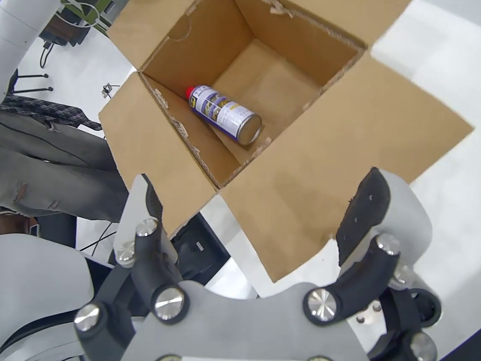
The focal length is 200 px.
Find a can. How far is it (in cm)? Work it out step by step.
Location: (225, 113)
Edge pixels: (214, 126), (230, 100)
Size in the image = sqrt((230 - 214)**2 + (126 - 100)**2) = 31 px
Real size ~ 5.8 cm
Depth = focal length * real size / size in the image = 200 * 5.8 / 31 = 37.4 cm
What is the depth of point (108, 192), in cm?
85.3
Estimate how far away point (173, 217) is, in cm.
26.8
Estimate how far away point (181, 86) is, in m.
0.442
